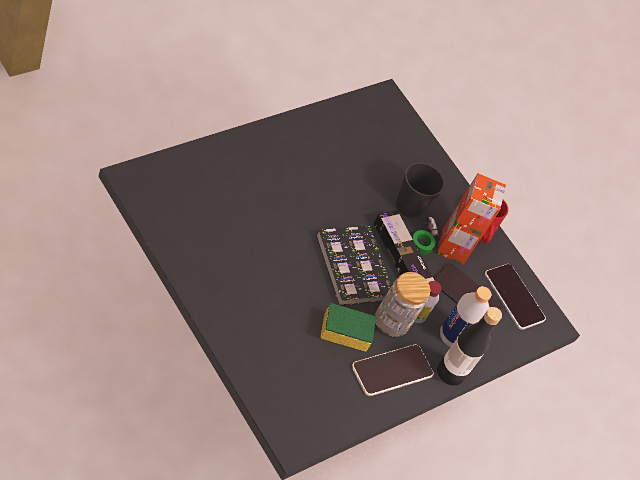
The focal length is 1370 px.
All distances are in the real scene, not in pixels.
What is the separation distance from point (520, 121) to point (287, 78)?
0.737 metres

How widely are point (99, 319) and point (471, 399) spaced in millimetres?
977

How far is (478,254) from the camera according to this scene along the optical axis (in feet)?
9.710

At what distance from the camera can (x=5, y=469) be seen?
121.04 inches

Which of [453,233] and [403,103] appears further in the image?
[403,103]

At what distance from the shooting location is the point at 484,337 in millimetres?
2619

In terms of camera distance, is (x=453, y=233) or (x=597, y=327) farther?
(x=597, y=327)

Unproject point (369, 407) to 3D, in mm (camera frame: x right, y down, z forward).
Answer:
(96, 326, 2662)

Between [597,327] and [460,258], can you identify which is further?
[597,327]

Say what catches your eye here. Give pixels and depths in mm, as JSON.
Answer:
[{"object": "phone", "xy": [392, 370], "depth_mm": 2716}, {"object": "sponge", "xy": [348, 327], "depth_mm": 2704}]

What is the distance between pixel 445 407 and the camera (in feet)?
11.504

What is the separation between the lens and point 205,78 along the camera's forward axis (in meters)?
3.905

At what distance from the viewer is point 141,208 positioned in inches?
109.18

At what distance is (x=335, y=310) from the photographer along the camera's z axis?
2718 mm

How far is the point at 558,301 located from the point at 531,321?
95.2 centimetres

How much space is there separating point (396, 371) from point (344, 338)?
0.124 meters

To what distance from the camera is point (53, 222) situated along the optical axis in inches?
137.10

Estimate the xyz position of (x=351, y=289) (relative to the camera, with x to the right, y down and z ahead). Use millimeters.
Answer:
(64, 101, 2783)
